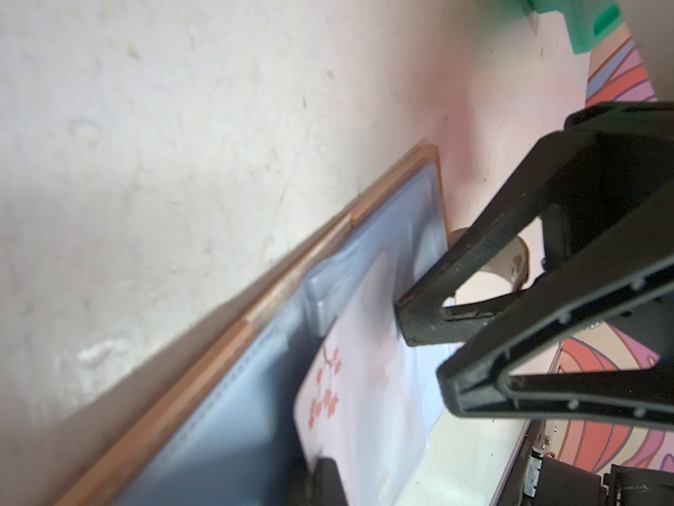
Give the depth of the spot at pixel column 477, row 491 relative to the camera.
Roughly 27.3 centimeters

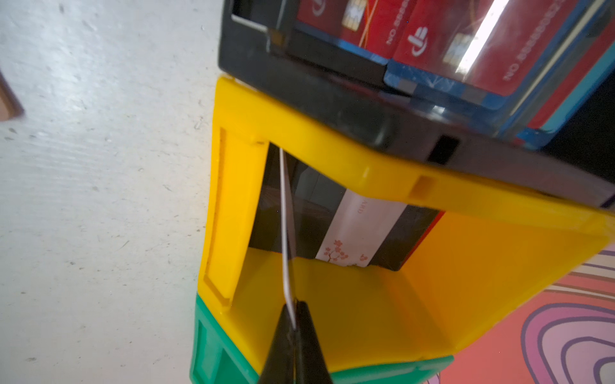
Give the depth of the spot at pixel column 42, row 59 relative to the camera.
Roughly 9.1 centimeters

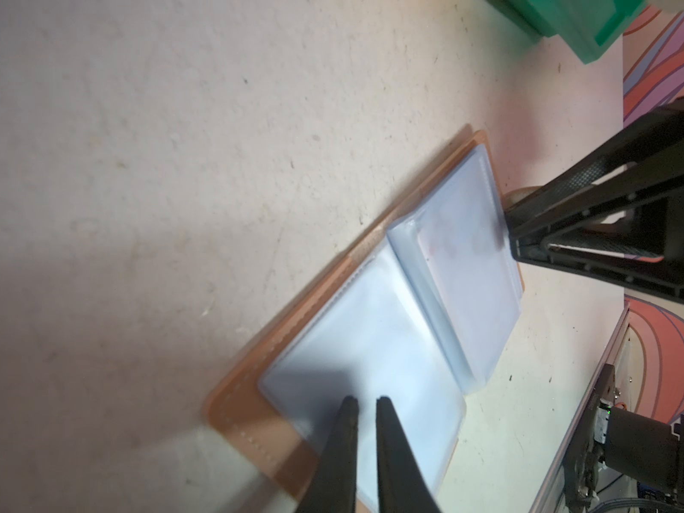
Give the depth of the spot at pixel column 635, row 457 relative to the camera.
Roughly 27.1 centimeters

